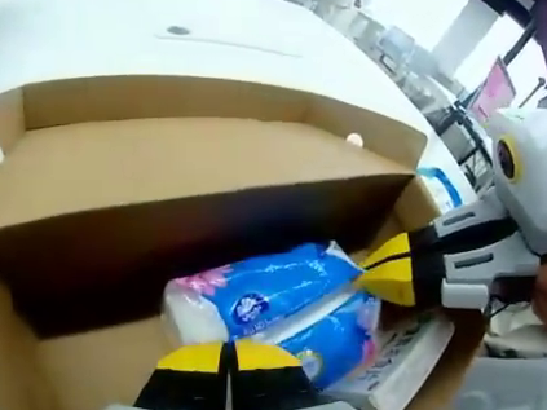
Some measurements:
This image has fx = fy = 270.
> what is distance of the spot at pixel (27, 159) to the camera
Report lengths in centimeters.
10.3
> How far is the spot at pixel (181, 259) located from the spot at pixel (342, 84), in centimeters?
49.4
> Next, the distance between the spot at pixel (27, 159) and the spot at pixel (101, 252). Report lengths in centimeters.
7.6
